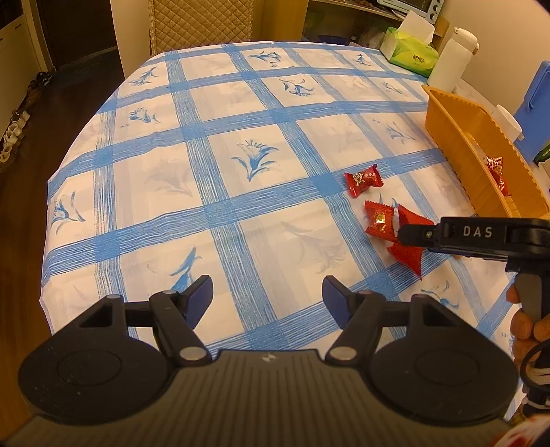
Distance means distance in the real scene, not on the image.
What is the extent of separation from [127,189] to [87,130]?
0.469ft

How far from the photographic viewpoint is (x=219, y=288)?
0.20m

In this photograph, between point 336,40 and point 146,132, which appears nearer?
point 146,132

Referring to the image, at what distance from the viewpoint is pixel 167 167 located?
252 millimetres

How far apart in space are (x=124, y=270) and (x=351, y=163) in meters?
0.26

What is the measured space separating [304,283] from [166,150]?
0.662 feet

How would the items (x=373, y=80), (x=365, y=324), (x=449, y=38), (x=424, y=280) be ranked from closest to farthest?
1. (x=365, y=324)
2. (x=424, y=280)
3. (x=373, y=80)
4. (x=449, y=38)

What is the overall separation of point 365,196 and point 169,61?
15.74 inches

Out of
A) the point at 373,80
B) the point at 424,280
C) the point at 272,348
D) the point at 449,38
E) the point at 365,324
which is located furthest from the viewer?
the point at 449,38

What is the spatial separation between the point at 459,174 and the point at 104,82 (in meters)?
2.31

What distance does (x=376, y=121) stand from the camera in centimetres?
34.0

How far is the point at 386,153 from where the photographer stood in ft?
1.00

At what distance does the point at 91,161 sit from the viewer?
0.25 m

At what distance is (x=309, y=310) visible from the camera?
0.20 metres

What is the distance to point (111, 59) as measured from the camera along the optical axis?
1773mm

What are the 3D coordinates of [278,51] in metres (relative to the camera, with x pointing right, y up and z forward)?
(0.020, 0.323, 0.424)

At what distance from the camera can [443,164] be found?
1.039ft

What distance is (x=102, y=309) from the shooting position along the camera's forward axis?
7.6 cm

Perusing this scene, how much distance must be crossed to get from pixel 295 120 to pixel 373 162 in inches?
4.43

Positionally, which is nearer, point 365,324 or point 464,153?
point 365,324

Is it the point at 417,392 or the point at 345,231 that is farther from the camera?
the point at 345,231

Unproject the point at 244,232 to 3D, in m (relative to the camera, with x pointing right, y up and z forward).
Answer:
(-0.021, -0.013, 0.225)

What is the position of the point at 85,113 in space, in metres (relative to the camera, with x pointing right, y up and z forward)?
(-1.297, 0.740, 1.360)
